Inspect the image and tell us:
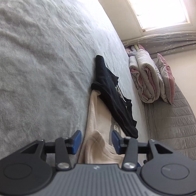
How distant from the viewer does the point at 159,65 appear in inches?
52.88

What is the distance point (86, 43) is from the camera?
0.307 metres

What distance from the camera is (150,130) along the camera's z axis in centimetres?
107.4

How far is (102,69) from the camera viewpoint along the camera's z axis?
298 millimetres

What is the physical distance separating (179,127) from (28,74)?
1.369 meters

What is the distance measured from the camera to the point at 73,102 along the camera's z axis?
0.184 metres

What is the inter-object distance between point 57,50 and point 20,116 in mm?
132

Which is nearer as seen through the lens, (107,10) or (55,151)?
(55,151)

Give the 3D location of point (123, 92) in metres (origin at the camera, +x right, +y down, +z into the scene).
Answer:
(0.126, -0.028, 0.559)

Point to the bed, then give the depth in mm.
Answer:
(27,72), 115 mm

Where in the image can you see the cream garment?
(96,119)

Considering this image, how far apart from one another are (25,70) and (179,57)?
281.8 cm

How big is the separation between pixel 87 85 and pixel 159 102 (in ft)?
4.464

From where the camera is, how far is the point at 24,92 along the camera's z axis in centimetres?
10.7

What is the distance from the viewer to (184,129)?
0.953 metres

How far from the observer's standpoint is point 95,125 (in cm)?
22.1

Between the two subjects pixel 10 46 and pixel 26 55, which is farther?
pixel 26 55

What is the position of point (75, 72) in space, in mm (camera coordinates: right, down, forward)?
(-44, -50, 214)

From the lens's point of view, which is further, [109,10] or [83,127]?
[109,10]
